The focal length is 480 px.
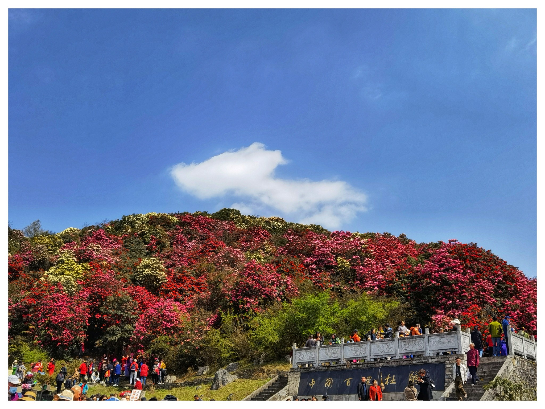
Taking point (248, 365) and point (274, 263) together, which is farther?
point (274, 263)

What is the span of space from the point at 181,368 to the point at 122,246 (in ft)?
66.2

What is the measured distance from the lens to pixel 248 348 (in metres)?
24.4

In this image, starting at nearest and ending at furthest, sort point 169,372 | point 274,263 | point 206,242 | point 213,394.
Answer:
point 213,394 → point 169,372 → point 274,263 → point 206,242

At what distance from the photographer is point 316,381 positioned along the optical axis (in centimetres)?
1809

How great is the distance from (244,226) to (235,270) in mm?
21236

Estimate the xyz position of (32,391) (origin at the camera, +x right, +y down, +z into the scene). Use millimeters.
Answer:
(-8741, 6792, 17578)

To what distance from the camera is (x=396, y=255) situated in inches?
1390

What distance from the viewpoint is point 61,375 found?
62.5 ft

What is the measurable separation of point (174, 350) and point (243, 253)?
1232 centimetres

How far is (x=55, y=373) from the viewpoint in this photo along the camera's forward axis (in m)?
24.3

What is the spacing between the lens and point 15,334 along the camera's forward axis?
89.5 ft

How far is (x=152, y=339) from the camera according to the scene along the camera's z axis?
2708cm

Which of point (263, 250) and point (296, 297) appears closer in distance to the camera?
point (296, 297)

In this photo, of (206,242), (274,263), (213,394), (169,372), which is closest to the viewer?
(213,394)

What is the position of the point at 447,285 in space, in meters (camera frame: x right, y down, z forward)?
(9.91, 4.57, 27.33)

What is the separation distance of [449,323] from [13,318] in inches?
957

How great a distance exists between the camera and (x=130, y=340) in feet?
91.6

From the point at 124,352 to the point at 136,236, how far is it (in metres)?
20.5

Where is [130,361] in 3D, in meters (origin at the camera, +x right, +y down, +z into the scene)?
(-7.08, 7.82, 24.00)

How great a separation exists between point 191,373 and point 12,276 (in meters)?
18.5

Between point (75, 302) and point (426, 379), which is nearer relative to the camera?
point (426, 379)

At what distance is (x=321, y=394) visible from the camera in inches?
693
